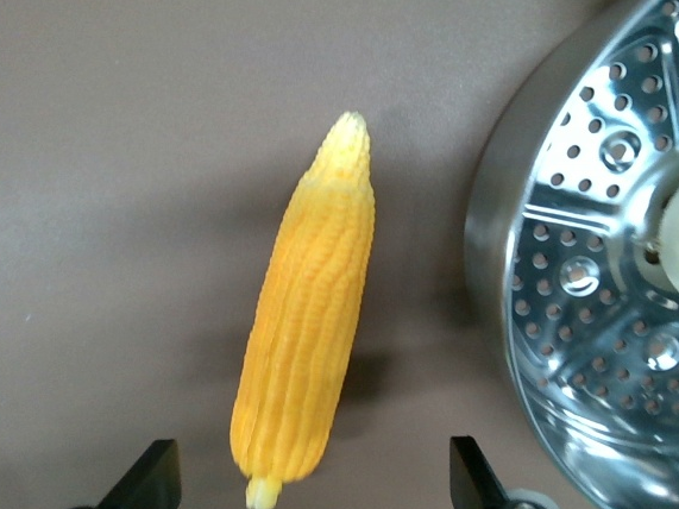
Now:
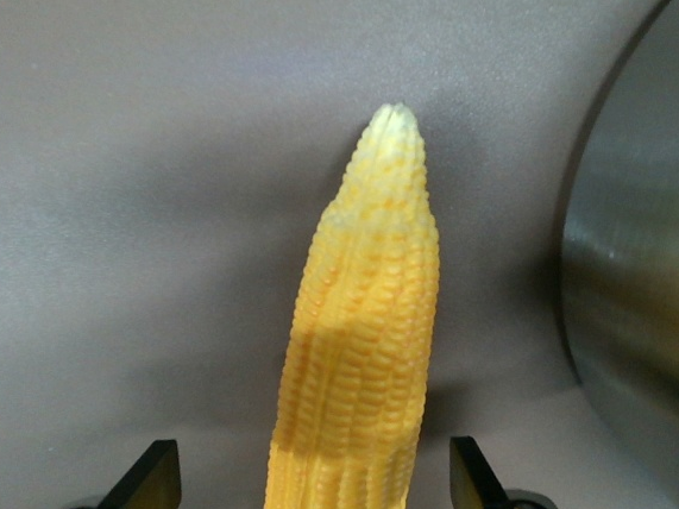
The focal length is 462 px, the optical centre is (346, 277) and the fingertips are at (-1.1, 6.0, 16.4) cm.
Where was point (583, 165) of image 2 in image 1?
[477, 176]
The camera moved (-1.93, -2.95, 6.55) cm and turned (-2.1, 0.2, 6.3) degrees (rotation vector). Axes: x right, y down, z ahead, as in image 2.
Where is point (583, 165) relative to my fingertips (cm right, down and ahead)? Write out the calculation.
In image 1: (477, 176)
Lens distortion: small
With the camera's turn undone = (477, 176) rotated by (2.1, -0.2, -6.3) degrees = (464, 144)
Shift in x = 464 - 583 = -119 px
Pixels from centre = 464 - 346 = 118 px
Depth = (focal length * move right - pixels from centre * move ahead) / shift = (462 * (-1.93) - 118 * 6.55) / (-119) = (-891.66 - 772.9) / (-119) = -1664.56 / (-119) = 14.0 cm
Right of the camera = (x - centre x) * depth / focal length = (583 - 346) * 14.0 / 462 = 7.2 cm
Down from the camera = (y - centre y) * depth / focal length = (165 - 277) * 14.0 / 462 = -3.4 cm
Offset = (right, down, depth) - fingertips = (7.2, -3.4, 14.0) - (-1.1, 6.0, 16.4) = (8.3, -9.4, -2.4) cm
Would closing now pinch that exact spot? no
